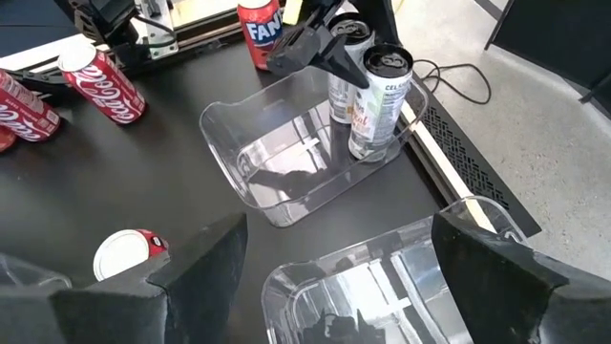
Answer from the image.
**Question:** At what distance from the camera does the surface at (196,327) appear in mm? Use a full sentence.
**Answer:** Looking through the camera, the surface at (196,327) is about 70 millimetres away.

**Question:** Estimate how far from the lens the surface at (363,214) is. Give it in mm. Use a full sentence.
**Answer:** The camera is separated from the surface at (363,214) by 430 millimetres.

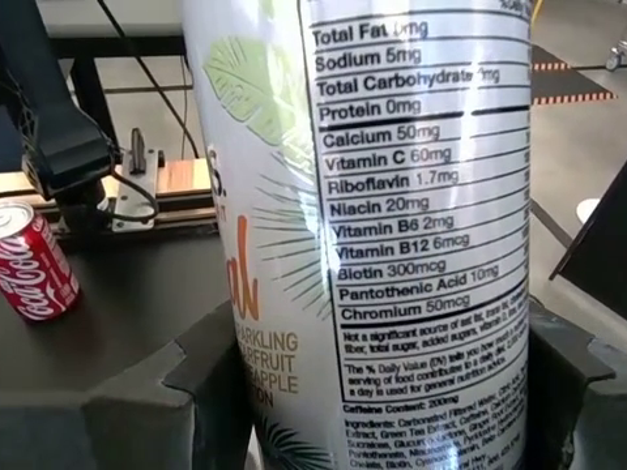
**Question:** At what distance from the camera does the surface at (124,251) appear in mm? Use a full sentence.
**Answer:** Looking through the camera, the surface at (124,251) is about 546 millimetres away.

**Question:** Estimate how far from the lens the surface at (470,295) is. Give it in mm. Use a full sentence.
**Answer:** The camera is separated from the surface at (470,295) by 61 millimetres.

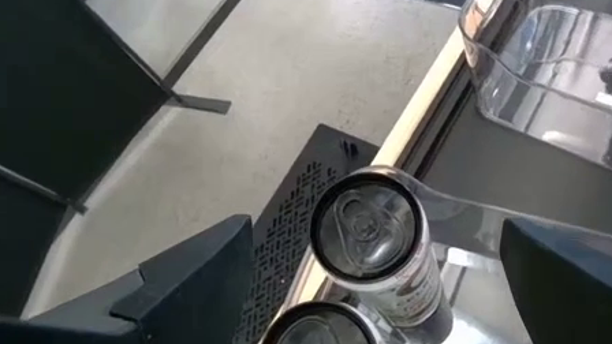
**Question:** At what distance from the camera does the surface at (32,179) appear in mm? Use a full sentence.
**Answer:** Looking through the camera, the surface at (32,179) is about 1491 millimetres away.

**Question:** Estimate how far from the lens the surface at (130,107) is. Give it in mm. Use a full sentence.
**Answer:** The camera is separated from the surface at (130,107) by 1621 millimetres.

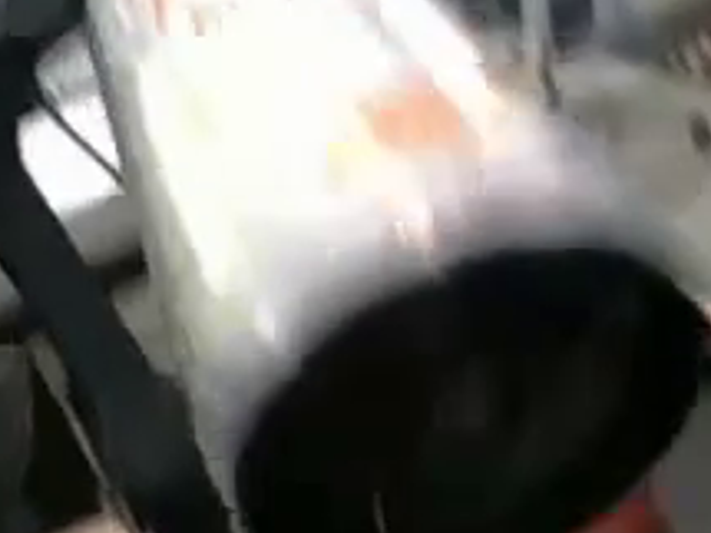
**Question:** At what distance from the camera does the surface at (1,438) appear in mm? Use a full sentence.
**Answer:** Looking through the camera, the surface at (1,438) is about 96 millimetres away.

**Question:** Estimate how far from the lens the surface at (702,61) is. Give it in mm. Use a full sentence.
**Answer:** The camera is separated from the surface at (702,61) by 3470 millimetres.

